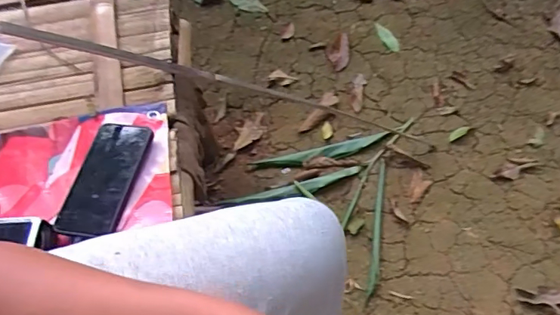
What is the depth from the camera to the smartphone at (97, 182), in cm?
61.2
